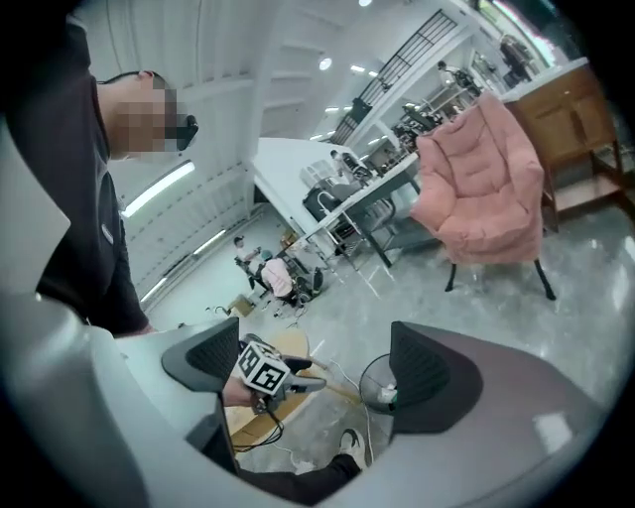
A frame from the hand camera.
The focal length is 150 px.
Find the depth of the spot at (213,208). 3.44m from the camera.
i need the depth for the spot at (341,311) I'd estimate 1.42m.
Depth to the spot at (268,269), please. Close to 2.26m.
The spot at (216,214) and the spot at (255,198): distance? Straight line: 1.28m.
How far into the scene is the spot at (232,233), counting from the camera? About 4.62m.
Estimate the true distance between the spot at (213,208) and the spot at (268,269). Roughly 2.64m in a straight line.
At what distance from the camera does the spot at (255,198) appear? I'd estimate 4.42m.
